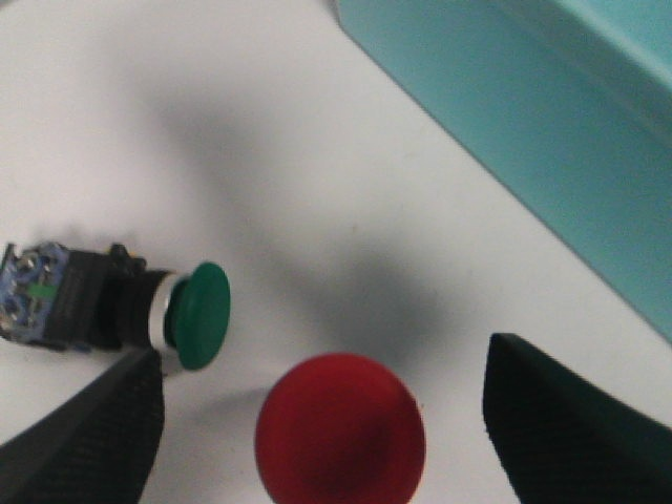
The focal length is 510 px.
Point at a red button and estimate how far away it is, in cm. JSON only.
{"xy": [339, 440], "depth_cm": 11.8}
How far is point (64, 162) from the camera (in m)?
0.232
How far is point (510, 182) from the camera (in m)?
0.206
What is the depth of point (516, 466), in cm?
9.7
